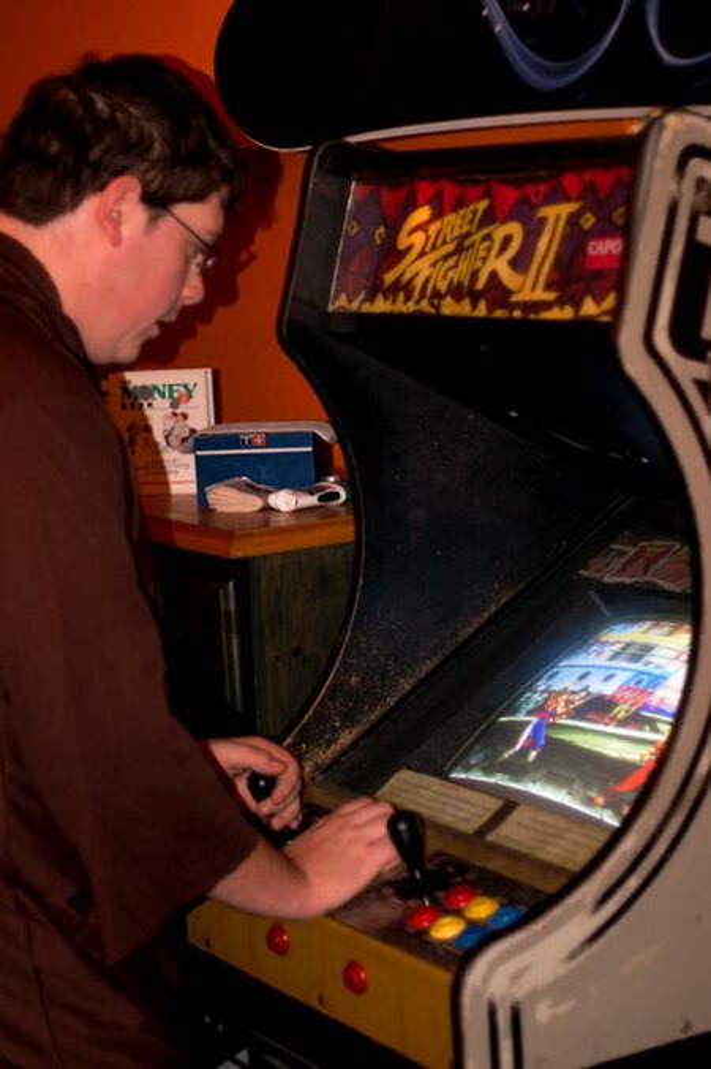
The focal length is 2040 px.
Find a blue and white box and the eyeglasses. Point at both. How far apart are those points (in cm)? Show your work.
Blue and white box: pixel (263, 454), depth ≈ 389.1 cm
Eyeglasses: pixel (204, 247), depth ≈ 272.1 cm
Offset across the image ≈ 23.1 cm
Depth offset = 389.1 − 272.1 = 117.0 cm
Straight-line distance = √(offset across the image² + depth offset²) = √(23.1² + 117.0²) = 119.3 cm
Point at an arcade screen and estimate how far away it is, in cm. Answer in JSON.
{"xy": [586, 720], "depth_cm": 280.9}
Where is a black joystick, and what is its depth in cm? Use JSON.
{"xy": [411, 848], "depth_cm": 259.5}
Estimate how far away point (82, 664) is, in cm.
234.6
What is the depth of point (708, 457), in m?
2.338
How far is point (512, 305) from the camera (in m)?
2.477
